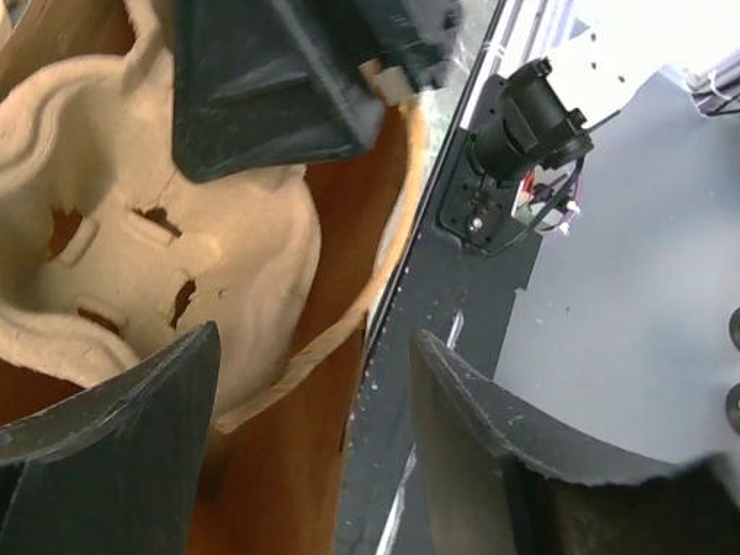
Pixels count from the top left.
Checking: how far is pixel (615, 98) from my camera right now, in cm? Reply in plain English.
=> From the lens, pixel (615, 98) is about 42.4 centimeters away.
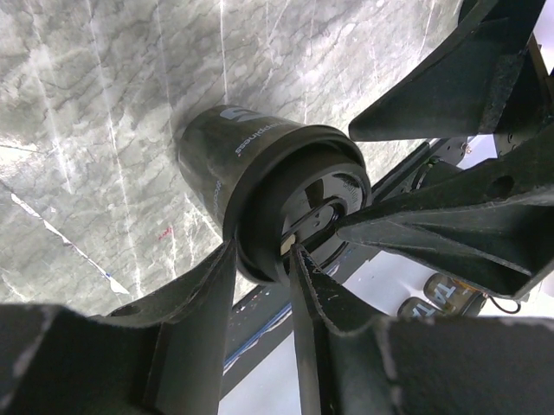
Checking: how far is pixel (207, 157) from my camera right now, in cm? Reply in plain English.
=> From the lens, pixel (207, 157) is about 18.8 centimeters away.
